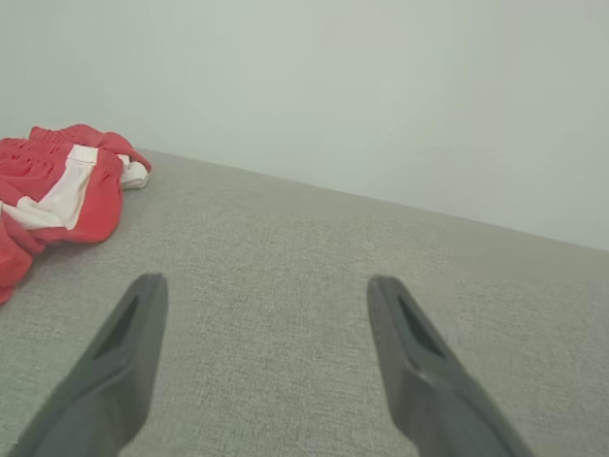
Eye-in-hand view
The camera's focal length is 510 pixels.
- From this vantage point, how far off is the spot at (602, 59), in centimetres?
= 64.1
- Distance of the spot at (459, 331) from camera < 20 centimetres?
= No.
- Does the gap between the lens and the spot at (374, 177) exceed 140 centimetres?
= No.
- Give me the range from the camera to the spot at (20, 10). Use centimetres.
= 63.8
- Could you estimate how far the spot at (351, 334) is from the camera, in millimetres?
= 292
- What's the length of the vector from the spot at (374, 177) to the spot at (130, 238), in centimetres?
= 43.5
